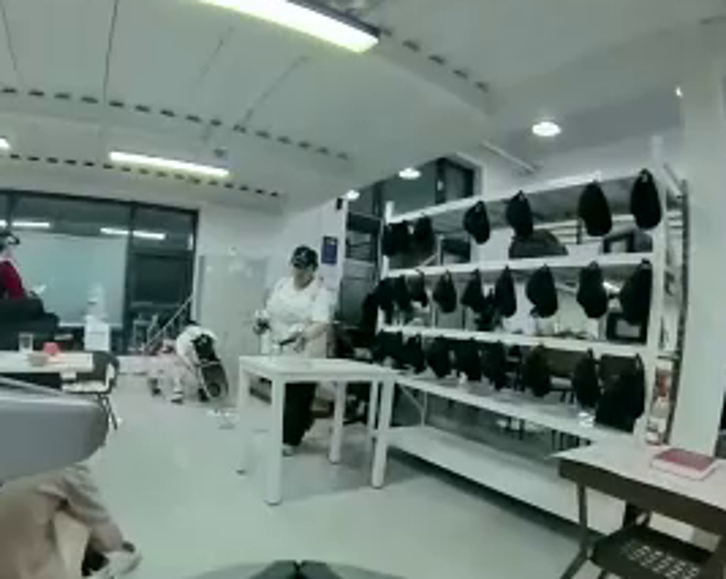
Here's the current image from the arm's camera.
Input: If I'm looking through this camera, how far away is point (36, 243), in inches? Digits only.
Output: 161.1
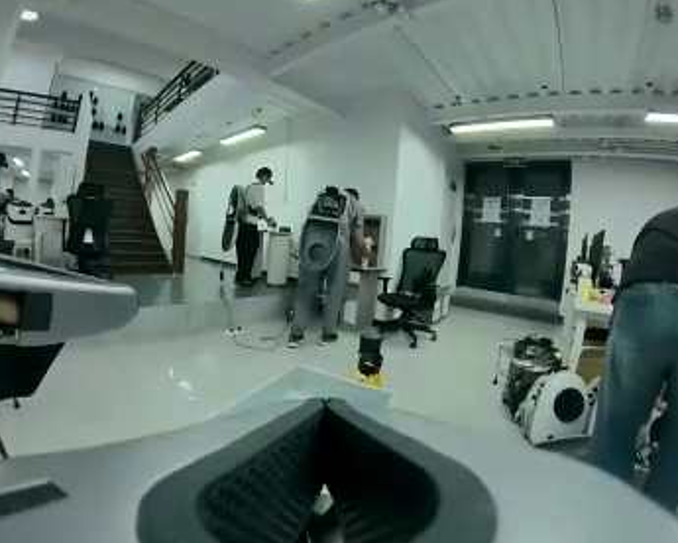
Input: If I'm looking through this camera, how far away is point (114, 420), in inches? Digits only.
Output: 48.6
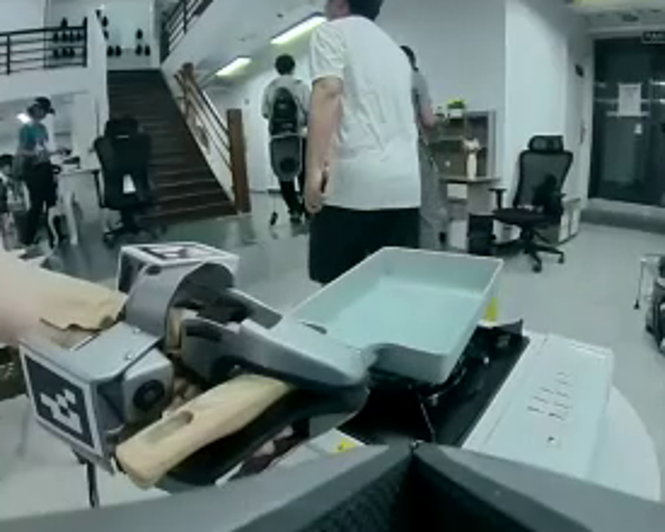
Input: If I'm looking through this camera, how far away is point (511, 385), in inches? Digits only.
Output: 11.1
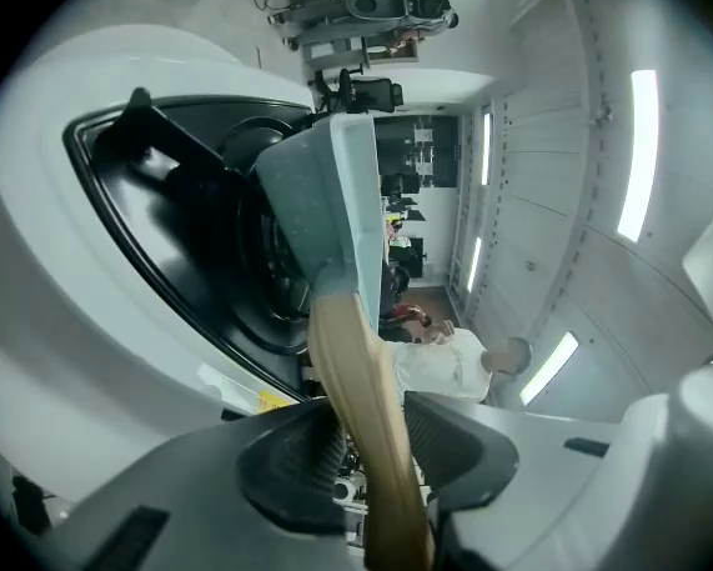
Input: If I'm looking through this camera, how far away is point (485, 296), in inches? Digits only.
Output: 143.7
